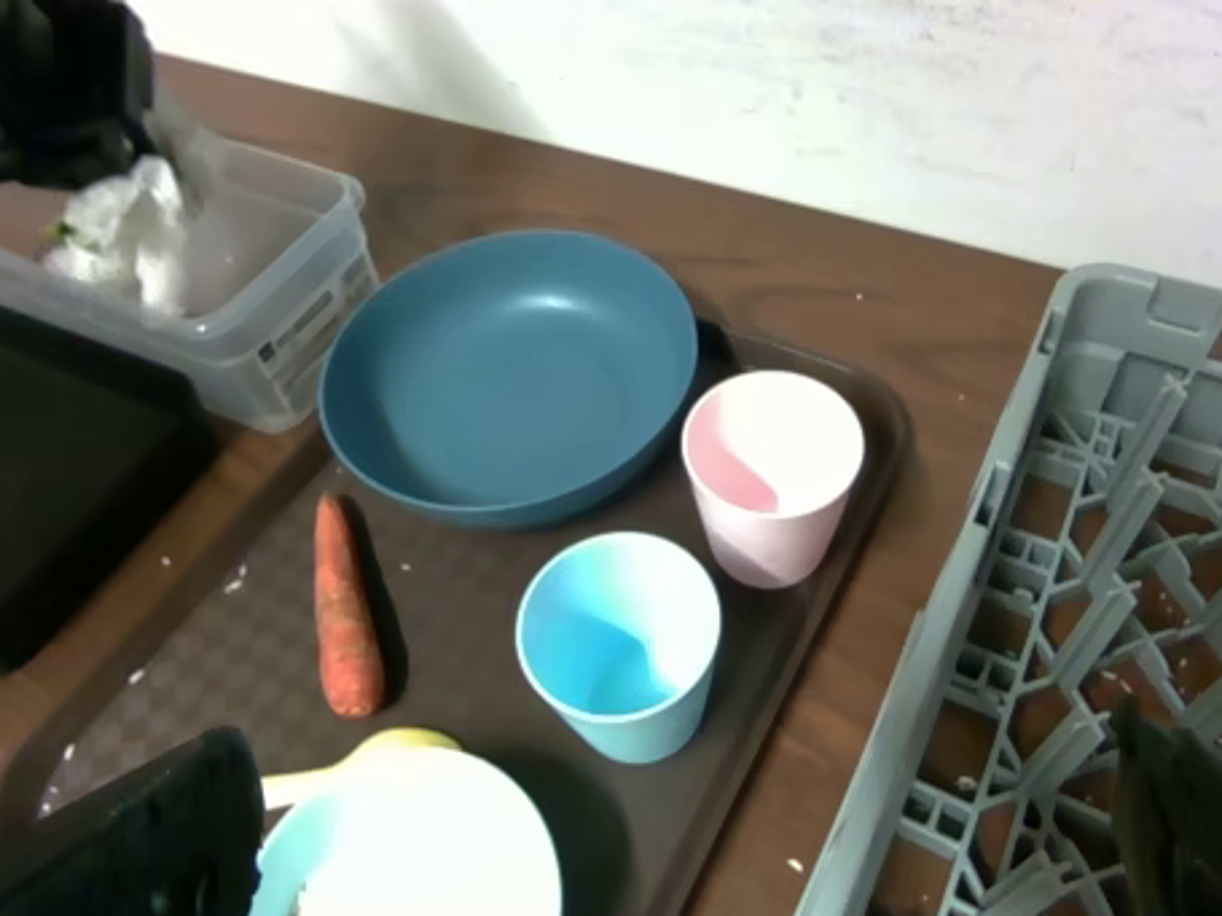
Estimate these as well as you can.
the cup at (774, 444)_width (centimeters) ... 7
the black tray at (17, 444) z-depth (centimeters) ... 52
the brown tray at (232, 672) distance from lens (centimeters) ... 42
